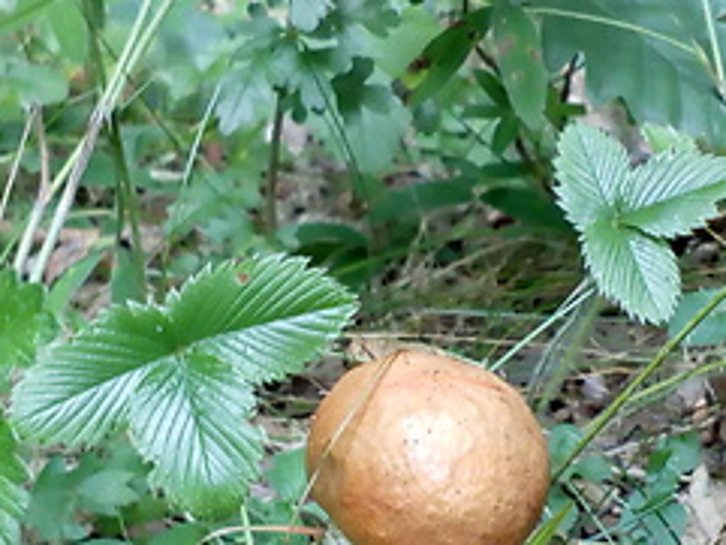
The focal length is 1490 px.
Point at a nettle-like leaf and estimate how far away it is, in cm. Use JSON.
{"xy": [188, 371], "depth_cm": 34.0}
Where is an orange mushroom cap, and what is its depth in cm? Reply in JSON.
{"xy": [429, 465], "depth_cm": 35.8}
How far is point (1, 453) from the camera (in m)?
0.341
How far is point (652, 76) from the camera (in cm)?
52.1
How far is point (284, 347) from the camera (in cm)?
34.2
